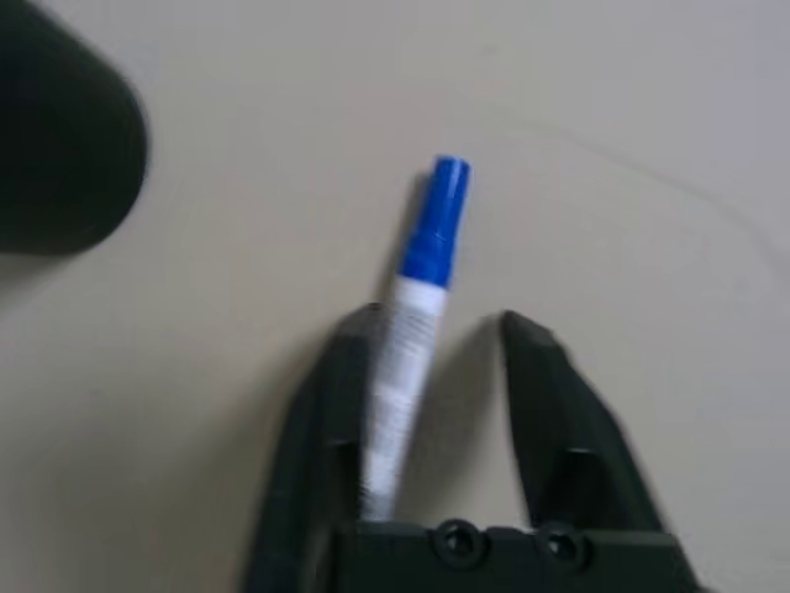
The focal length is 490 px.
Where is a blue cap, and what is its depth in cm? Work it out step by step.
Position in the image: (432, 243)
Edges: (423, 281), (454, 157)
Size in pixels = √((454 − 423)² + (281 − 157)²) = 128 px
Actual size ≈ 3.7 cm
Depth = focal length × actual size / size in pixels = 490 × 3.7 / 128 = 14.2 cm
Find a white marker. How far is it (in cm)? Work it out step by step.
Position in the image: (415, 308)
Edges: (383, 332), (434, 344)
Size in pixels = √((434 − 383)² + (344 − 332)²) = 52 px
Actual size ≈ 1.5 cm
Depth = focal length × actual size / size in pixels = 490 × 1.5 / 52 = 14.1 cm
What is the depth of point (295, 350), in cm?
15.3
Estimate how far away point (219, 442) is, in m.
0.156
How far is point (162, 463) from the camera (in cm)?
15.8
